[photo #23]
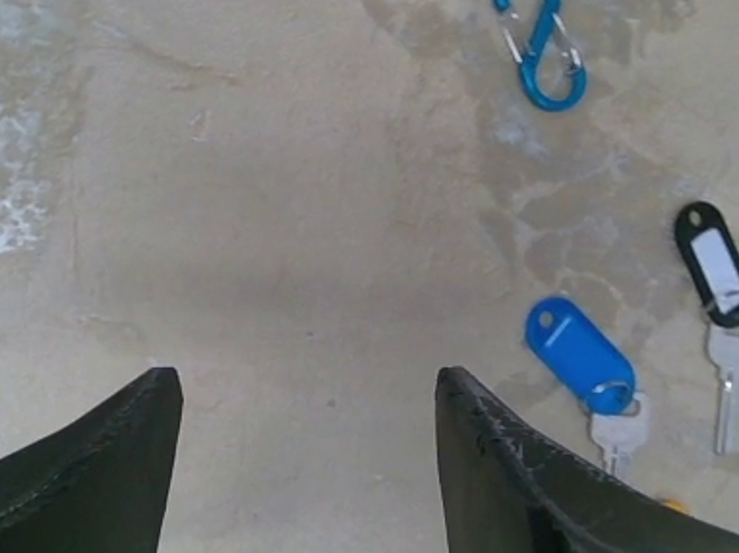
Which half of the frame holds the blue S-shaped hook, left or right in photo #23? right
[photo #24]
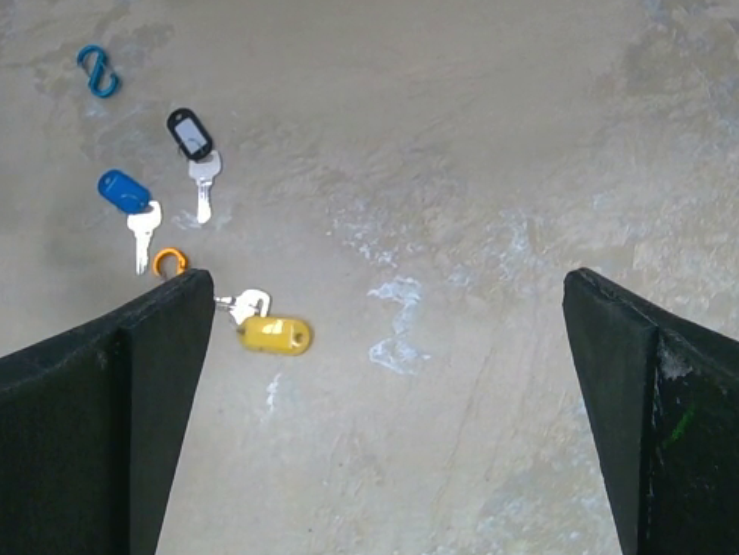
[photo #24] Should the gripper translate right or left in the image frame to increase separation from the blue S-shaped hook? right
